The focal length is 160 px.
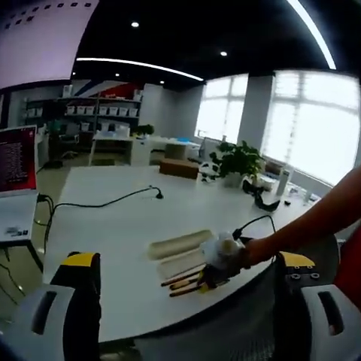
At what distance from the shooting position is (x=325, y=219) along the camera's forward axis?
0.193m

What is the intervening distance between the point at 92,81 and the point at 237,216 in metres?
6.453

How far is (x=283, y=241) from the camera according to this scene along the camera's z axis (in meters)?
0.250

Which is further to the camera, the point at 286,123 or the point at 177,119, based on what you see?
the point at 177,119

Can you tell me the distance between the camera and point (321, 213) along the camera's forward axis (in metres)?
0.205

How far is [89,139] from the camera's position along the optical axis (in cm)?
485.0

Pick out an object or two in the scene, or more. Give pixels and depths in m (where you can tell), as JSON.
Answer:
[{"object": "laptop", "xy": [3, 161]}, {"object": "potted plant", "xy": [238, 160], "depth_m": 1.159}, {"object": "case", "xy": [181, 245], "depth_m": 0.498}, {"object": "black cable", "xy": [103, 205]}, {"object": "utensils", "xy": [183, 282], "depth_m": 0.363}]

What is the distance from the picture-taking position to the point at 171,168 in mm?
1216

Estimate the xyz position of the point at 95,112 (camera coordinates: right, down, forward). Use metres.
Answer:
(-3.052, -2.375, 4.669)

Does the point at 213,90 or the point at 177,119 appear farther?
the point at 177,119

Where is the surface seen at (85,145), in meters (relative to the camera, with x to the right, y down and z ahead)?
(-3.385, -1.227, 4.820)

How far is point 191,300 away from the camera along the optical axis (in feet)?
1.015

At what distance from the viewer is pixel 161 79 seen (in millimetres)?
5333

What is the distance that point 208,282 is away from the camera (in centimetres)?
32.3

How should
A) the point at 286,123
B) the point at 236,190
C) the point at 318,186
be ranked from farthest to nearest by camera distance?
the point at 286,123
the point at 318,186
the point at 236,190

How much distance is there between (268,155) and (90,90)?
6.083m

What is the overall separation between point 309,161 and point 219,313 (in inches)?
104.93

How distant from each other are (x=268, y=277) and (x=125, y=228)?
531 millimetres
